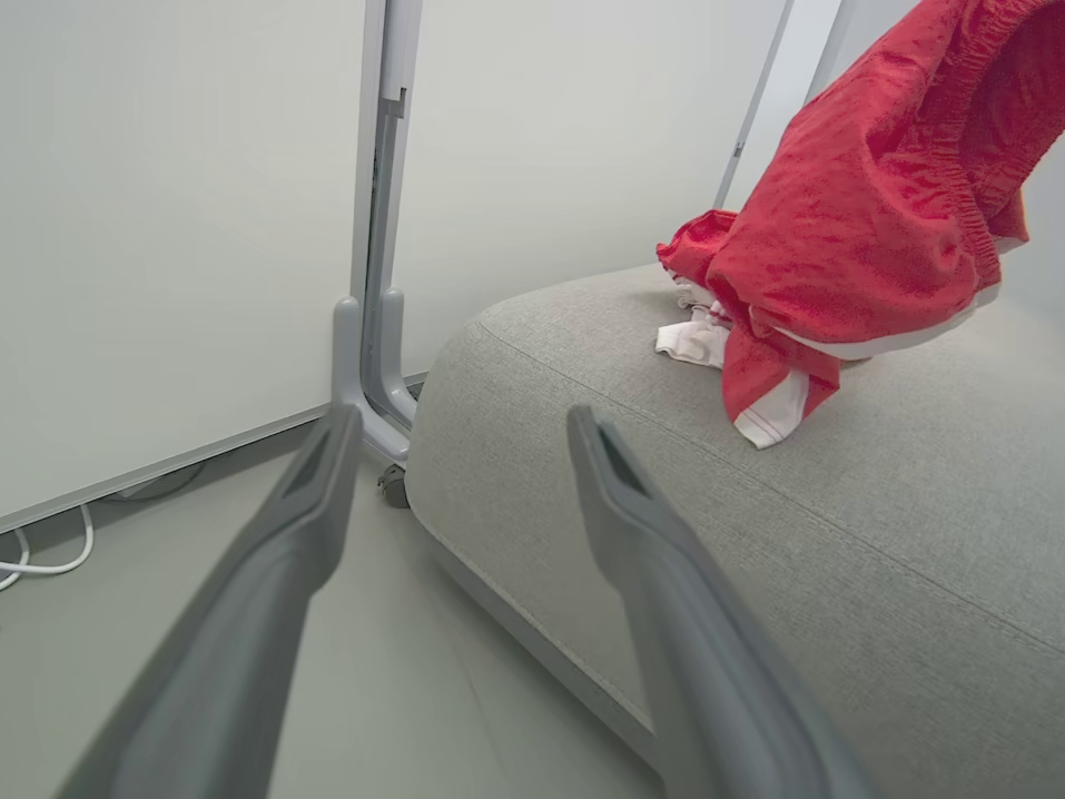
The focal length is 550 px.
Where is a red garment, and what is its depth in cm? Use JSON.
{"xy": [871, 211], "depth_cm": 26.7}
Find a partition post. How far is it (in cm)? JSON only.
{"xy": [377, 278], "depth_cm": 76.4}
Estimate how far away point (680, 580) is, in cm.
6.5
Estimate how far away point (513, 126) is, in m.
0.808
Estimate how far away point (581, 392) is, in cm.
42.1
